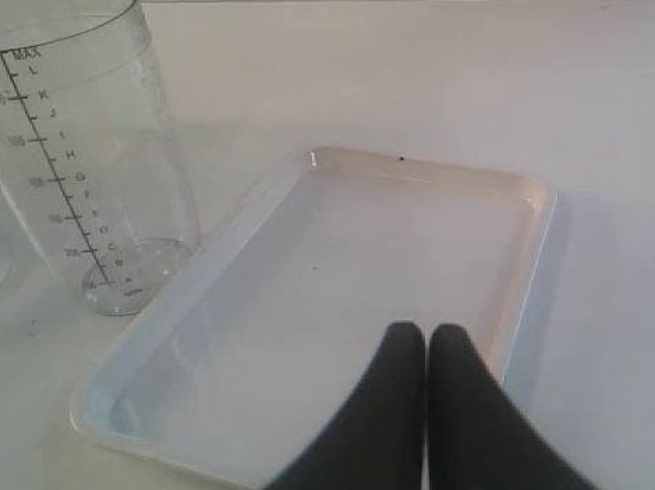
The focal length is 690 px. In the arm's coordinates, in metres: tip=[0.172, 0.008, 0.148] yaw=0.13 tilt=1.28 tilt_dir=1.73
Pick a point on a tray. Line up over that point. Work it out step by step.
Tray: pixel (349, 254)
Going straight down, the gripper lands: below the picture
Gap right in the picture ~ -0.047 m
Gap up in the picture ~ 0.203 m
Picture right, in the arm's axes = (cos(yaw), sin(yaw)) = (cos(0.13), sin(0.13)) = (0.992, 0.130)
Picture up, in the arm's axes = (-sin(yaw), cos(yaw)) = (-0.130, 0.992)
Move = gap right * picture right + gap up * picture up = -0.047 * (0.992, 0.130) + 0.203 * (-0.130, 0.992) = (-0.073, 0.195) m
New position = tip + move = (0.172, 0.008) + (-0.073, 0.195) = (0.099, 0.203) m
Distance to move = sqrt((-0.073)**2 + 0.195**2) = 0.208 m
Lined up before the move (within 0.02 m)? 0.208 >= 0.02, so no
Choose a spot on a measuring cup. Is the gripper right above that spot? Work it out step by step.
Measuring cup: pixel (84, 141)
Going straight down, the gripper lands: below the picture
Gap right in the picture ~ -0.139 m
Gap up in the picture ~ 0.166 m
Picture right, in the arm's axes = (cos(yaw), sin(yaw)) = (cos(0.13), sin(0.13)) = (0.992, 0.130)
Picture up, in the arm's axes = (-sin(yaw), cos(yaw)) = (-0.130, 0.992)
Move = gap right * picture right + gap up * picture up = -0.139 * (0.992, 0.130) + 0.166 * (-0.130, 0.992) = (-0.159, 0.147) m
New position = tip + move = (0.172, 0.008) + (-0.159, 0.147) = (0.013, 0.155) m
Distance to move = sqrt((-0.159)**2 + 0.147**2) = 0.217 m
Lined up (within 0.02 m)? 0.217 >= 0.02, so no
